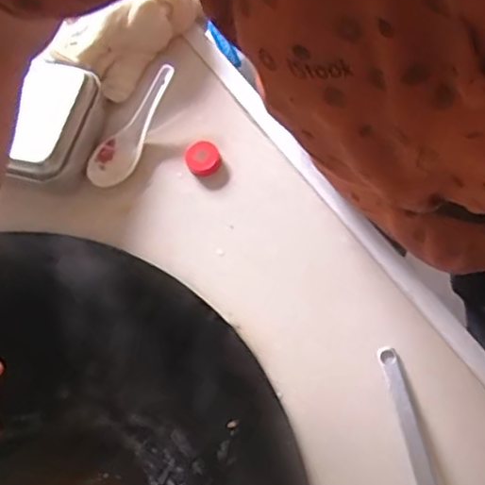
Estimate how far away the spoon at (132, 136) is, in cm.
59.2
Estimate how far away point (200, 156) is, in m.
0.582
